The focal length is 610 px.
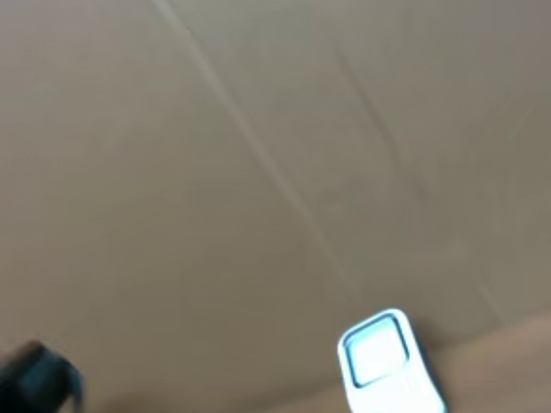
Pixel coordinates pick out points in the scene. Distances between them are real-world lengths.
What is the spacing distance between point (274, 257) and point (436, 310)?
0.688 ft

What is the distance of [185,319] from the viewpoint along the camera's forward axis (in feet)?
2.843

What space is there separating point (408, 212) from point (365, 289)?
121 mm

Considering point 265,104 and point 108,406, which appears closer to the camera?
point 265,104

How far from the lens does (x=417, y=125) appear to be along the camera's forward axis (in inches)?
25.24

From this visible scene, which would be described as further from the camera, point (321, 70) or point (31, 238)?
point (31, 238)

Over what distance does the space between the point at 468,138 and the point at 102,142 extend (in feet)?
1.454

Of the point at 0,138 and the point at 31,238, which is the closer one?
the point at 0,138

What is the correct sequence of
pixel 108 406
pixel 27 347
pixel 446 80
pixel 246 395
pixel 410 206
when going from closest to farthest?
pixel 27 347 → pixel 446 80 → pixel 410 206 → pixel 246 395 → pixel 108 406

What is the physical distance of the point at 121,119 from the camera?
29.92 inches

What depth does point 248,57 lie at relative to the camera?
67.3 centimetres

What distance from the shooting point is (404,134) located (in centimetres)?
64.9

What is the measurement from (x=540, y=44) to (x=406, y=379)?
0.352 metres

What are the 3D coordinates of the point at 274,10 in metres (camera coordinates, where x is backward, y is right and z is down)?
(-0.642, 0.000, -0.200)

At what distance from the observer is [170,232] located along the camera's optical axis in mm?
808

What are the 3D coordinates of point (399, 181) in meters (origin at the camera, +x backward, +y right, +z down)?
(-0.674, 0.137, -0.026)

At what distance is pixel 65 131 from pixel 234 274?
28.2 cm

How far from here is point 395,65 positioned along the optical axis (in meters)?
0.625

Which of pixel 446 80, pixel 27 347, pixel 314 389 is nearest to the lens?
pixel 27 347

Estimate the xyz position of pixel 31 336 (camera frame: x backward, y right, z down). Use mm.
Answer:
(-995, -393, 211)

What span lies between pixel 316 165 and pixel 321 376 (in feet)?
1.012

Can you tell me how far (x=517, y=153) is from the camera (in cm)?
61.9

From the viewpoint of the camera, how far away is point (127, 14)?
27.54 inches
